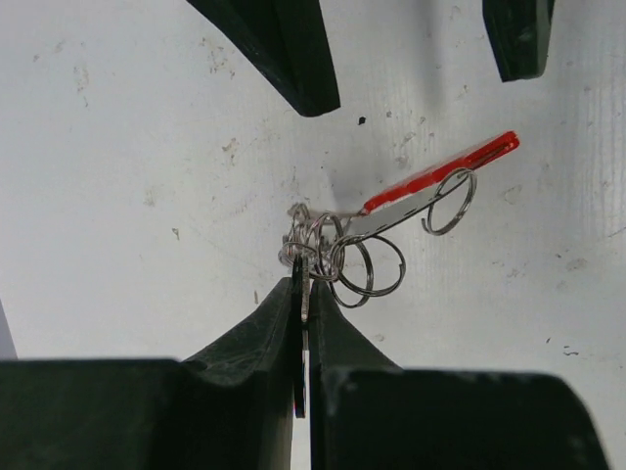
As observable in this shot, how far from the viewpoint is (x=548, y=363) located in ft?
0.929

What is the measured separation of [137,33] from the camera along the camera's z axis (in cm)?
34.0

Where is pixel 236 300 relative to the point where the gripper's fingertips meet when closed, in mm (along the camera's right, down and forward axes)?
(-64, 38, 221)

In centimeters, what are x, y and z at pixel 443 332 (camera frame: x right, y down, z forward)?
(9.6, 7.1, 30.6)

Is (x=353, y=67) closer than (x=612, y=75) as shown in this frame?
No

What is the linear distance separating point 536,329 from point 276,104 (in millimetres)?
240

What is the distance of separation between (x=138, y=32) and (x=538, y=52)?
33.4 centimetres

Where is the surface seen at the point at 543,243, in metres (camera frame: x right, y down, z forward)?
(0.147, 0.005, 0.266)

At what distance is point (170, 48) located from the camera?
33.2cm

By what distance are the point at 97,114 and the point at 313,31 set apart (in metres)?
0.311

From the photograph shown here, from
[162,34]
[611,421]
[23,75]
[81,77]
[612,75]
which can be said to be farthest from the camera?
[23,75]

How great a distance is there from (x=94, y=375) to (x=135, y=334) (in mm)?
439

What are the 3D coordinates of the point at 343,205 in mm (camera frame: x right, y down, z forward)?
(23, -22, 310)

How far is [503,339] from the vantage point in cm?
29.1

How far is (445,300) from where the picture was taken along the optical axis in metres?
0.299

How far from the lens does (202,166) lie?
1.145 ft

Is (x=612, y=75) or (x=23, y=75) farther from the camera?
(x=23, y=75)

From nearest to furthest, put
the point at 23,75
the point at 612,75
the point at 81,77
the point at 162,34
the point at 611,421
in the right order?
the point at 612,75 < the point at 611,421 < the point at 162,34 < the point at 81,77 < the point at 23,75

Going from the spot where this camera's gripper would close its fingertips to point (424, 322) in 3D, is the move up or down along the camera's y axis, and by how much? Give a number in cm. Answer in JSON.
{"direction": "down", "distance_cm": 4.6}

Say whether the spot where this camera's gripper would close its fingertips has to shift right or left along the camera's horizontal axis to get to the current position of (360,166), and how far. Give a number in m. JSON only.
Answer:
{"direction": "right", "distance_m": 0.036}

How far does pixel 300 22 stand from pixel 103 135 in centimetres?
31.2

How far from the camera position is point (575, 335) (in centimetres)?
27.2

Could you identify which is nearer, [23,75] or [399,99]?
[399,99]

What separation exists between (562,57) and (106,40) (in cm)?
34.0

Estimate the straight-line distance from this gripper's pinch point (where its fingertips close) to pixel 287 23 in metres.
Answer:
0.084

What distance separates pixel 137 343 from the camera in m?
0.433

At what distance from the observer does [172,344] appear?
415 mm
